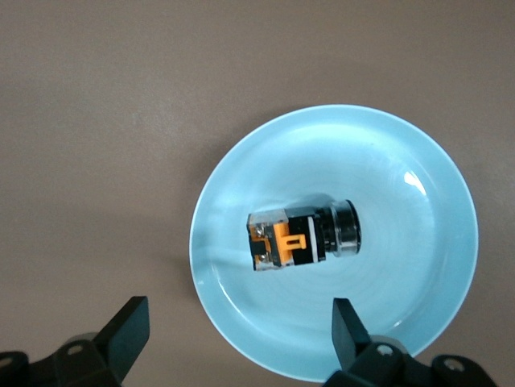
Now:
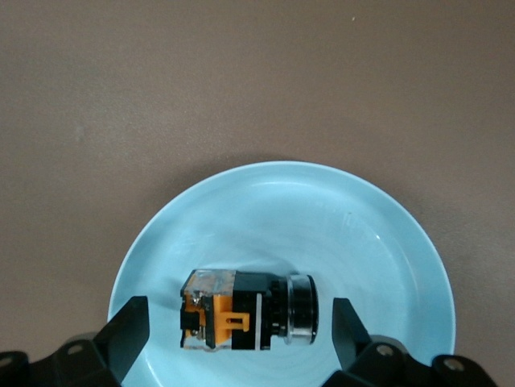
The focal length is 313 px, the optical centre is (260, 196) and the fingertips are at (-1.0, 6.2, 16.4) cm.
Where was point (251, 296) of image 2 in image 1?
[303, 220]
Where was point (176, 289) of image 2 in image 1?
[238, 232]
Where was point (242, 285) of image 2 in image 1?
[293, 214]
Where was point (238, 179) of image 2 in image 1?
[273, 131]
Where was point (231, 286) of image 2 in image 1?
[284, 216]
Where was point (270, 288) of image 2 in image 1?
[317, 213]
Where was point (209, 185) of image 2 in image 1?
[250, 141]
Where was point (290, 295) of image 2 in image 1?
[335, 217]
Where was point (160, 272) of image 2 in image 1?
[223, 221]
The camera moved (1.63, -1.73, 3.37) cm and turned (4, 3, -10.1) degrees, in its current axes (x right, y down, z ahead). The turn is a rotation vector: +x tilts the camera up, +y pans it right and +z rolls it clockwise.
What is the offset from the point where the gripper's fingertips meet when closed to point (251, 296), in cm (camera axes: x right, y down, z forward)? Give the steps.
Same point in image 1: (303, 220)
Lens distortion: small
Corrected for the turn = (303, 220) rotated by (-4, -3, 10.1) degrees = (280, 248)
Shift in y = 248 − 296 = -48 px
Pixels from centre = 248 − 196 = 52 px
Depth = (focal length × move down − pixels from centre × move ahead) / shift = (313 × (-1.73) − 52 × 3.37) / (-48) = (-541.49 − 175.24) / (-48) = -716.73 / (-48) = 14.9 cm
Right of the camera = (x − centre x) × depth / focal length = (251 − 260) × 14.9 / 313 = -0.4 cm
Down from the camera = (y − centre y) × depth / focal length = (296 − 196) × 14.9 / 313 = 4.8 cm
From the fingertips = (right, down, depth) − fingertips = (-0.4, 4.8, 14.9) − (-1.0, 6.2, 16.4) = (0.6, -1.4, -1.5) cm
Would closing now pinch that exact spot? maybe
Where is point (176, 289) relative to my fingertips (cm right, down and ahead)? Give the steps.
Same point in image 1: (238, 232)
Lens distortion: small
Corrected for the turn = (238, 232) rotated by (-4, -3, 10.1) degrees = (213, 249)
Shift in y = 249 − 289 = -40 px
Pixels from centre = 249 − 196 = 53 px
Depth = (focal length × move down − pixels from centre × move ahead) / shift = (313 × (-1.73) − 53 × 3.37) / (-40) = (-541.49 − 178.61) / (-40) = -720.1 / (-40) = 18.0 cm
Right of the camera = (x − centre x) × depth / focal length = (176 − 260) × 18.0 / 313 = -4.8 cm
Down from the camera = (y − centre y) × depth / focal length = (289 − 196) × 18.0 / 313 = 5.3 cm
From the fingertips = (right, down, depth) − fingertips = (-4.8, 5.3, 18.0) − (-1.0, 6.2, 16.4) = (-3.8, -0.9, 1.6) cm
Would closing now pinch that exact spot? no
